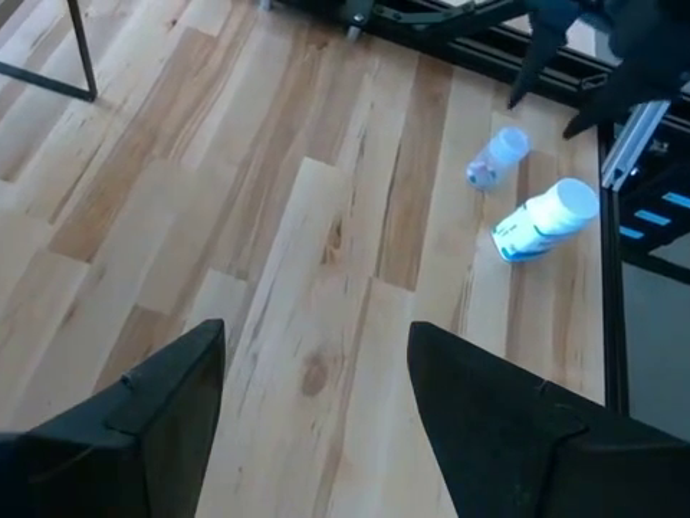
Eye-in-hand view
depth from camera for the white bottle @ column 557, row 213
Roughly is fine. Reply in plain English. Around 38 centimetres.
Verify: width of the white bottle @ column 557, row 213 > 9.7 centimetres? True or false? false
